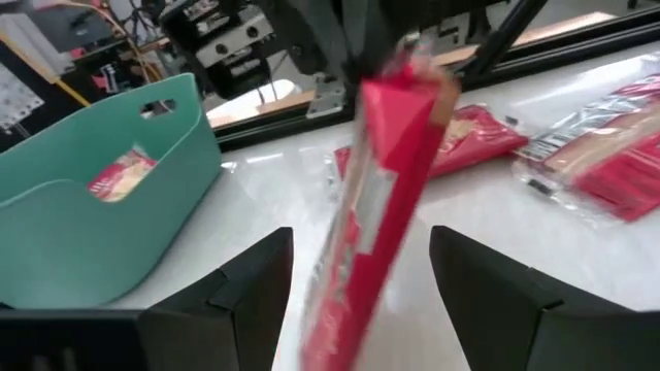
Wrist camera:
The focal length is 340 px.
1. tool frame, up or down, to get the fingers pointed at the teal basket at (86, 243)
down
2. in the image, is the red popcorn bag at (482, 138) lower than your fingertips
no
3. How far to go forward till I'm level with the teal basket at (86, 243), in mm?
123 millimetres
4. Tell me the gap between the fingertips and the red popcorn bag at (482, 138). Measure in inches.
8.9 inches
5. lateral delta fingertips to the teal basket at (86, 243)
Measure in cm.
left by 19.7 centimetres
